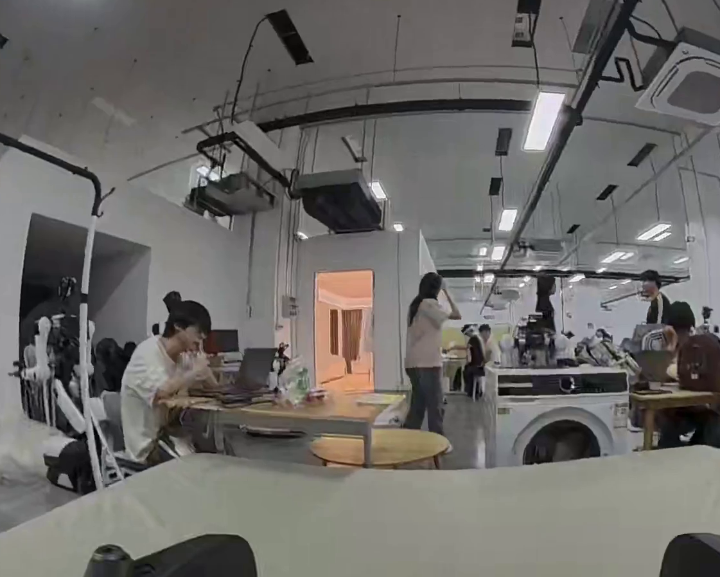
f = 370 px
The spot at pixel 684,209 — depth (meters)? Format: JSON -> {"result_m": 4.915}
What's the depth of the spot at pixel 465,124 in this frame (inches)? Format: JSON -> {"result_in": 256.6}
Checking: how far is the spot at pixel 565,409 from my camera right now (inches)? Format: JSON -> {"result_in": 48.3}
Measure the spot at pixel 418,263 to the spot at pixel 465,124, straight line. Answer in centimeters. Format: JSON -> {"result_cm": 290.0}
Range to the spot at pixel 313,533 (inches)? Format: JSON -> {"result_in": 25.0}
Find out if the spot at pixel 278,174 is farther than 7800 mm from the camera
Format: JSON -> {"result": false}
